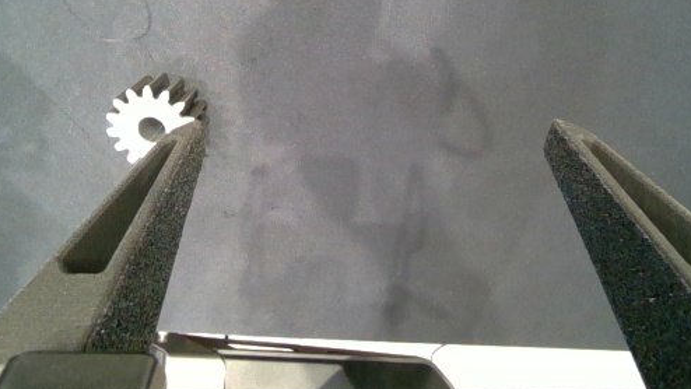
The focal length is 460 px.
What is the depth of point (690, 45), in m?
0.273
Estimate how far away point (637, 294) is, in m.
0.087
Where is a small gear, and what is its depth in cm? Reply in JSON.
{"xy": [154, 107], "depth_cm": 24.7}
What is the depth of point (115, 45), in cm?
26.3
